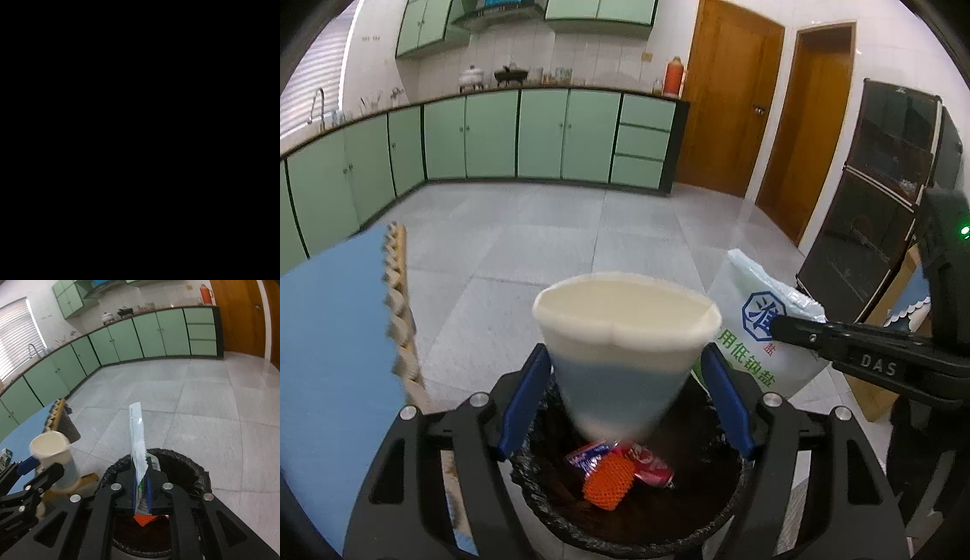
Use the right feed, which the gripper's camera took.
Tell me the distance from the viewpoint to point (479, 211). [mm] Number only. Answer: 1401
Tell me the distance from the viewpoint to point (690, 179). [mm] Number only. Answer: 2388
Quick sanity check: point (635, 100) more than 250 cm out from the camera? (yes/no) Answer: no
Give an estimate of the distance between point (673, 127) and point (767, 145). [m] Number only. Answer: 1.157
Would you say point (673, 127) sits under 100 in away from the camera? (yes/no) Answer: yes
